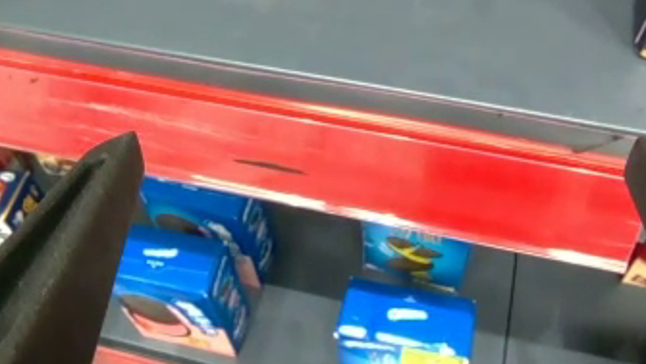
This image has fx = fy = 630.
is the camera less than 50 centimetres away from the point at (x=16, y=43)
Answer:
Yes
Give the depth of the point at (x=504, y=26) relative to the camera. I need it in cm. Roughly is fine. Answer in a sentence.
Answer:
Measured from the camera, the point at (x=504, y=26) is 23 centimetres away.
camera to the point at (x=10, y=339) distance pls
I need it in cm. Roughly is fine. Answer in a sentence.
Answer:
The point at (x=10, y=339) appears at a camera distance of 8 centimetres.
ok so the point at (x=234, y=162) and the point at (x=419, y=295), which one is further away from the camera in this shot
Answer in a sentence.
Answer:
When the point at (x=234, y=162) and the point at (x=419, y=295) are compared by camera distance, the farther is the point at (x=419, y=295).
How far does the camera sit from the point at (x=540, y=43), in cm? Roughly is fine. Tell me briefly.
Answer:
The point at (x=540, y=43) is at a depth of 23 centimetres.
